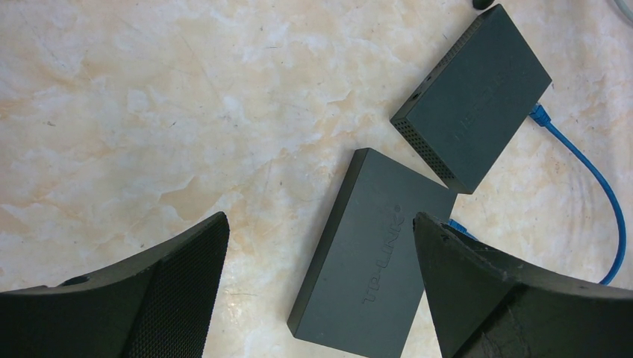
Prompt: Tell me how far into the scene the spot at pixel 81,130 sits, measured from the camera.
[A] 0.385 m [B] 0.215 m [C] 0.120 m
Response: B

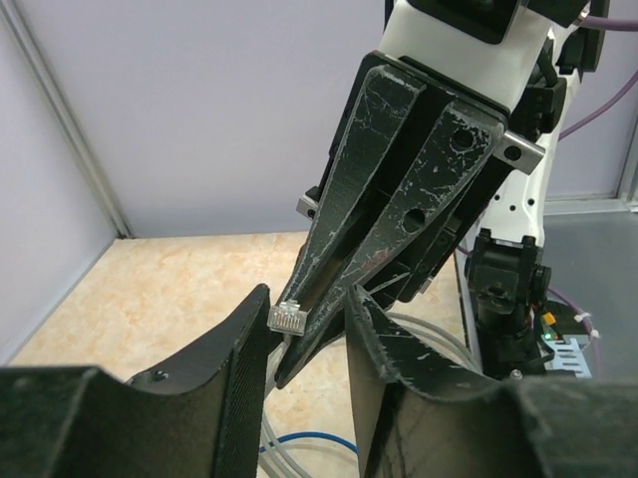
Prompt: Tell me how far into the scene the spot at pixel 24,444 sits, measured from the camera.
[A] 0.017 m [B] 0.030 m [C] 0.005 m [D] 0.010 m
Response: B

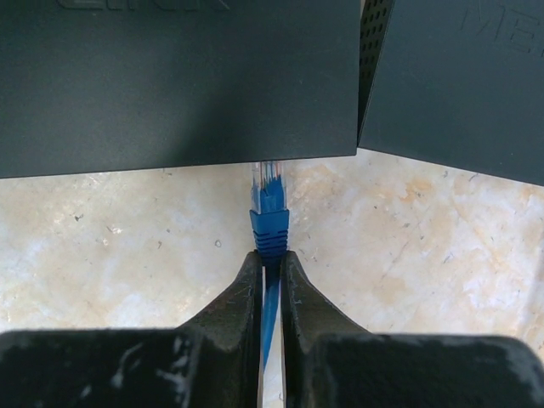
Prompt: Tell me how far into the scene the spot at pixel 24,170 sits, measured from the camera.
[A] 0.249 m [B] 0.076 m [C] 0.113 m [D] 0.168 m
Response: C

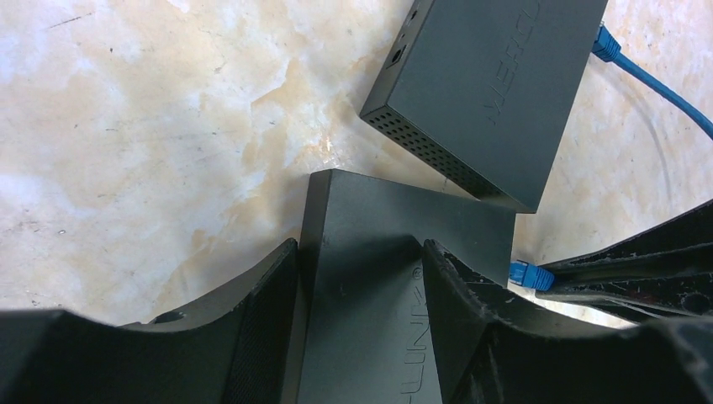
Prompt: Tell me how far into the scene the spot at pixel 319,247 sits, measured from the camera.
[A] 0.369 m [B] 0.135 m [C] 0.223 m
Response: B

